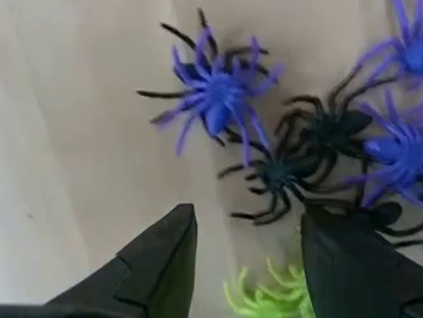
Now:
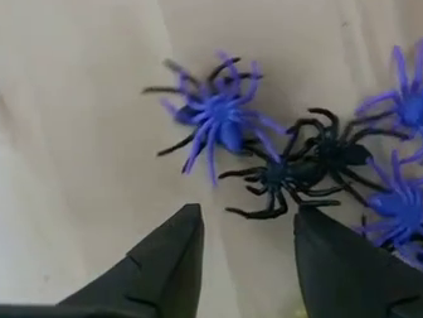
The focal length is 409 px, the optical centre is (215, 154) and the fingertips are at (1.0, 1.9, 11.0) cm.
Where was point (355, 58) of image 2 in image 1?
out of view
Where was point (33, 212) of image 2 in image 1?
[16, 147]
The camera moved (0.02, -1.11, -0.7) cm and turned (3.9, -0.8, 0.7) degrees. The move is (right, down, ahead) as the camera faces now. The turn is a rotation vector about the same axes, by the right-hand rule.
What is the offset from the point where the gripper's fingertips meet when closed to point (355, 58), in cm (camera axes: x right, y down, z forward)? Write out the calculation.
Same point in image 1: out of view, so can't triangulate
Depth ≈ 11.1 cm
Right of the camera = (x - centre x) · depth / focal length = (355 - 215) · 11.1 / 409 = 3.8 cm
Down from the camera = (y - centre y) · depth / focal length = (58 - 154) · 11.1 / 409 = -2.6 cm
Offset = (right, down, depth) - fingertips = (3.8, -2.6, 11.1) - (1.0, 1.9, 11.0) = (2.8, -4.5, 0.1) cm
Between the fingers? no
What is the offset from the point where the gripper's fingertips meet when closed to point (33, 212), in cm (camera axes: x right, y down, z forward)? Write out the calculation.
Same point in image 1: (16, 147)
Lens distortion: small
Corrected for the turn = (16, 147) rotated by (-3.9, 0.8, -0.7) degrees = (23, 177)
Shift in y = 177 - 212 = -35 px
Pixels from centre = 177 - 154 = 23 px
Depth = (focal length · move down - pixels from centre · move ahead) / shift = (409 · (-1.11) - 23 · (-0.7)) / (-35) = (-453.99 - (-16.1)) / (-35) = -437.89 / (-35) = 12.5 cm
Right of the camera = (x - centre x) · depth / focal length = (33 - 215) · 12.5 / 409 = -5.6 cm
Down from the camera = (y - centre y) · depth / focal length = (212 - 154) · 12.5 / 409 = 1.8 cm
Offset = (right, down, depth) - fingertips = (-5.6, 1.8, 12.5) - (1.0, 1.9, 11.0) = (-6.6, -0.1, 1.5) cm
Between the fingers? no
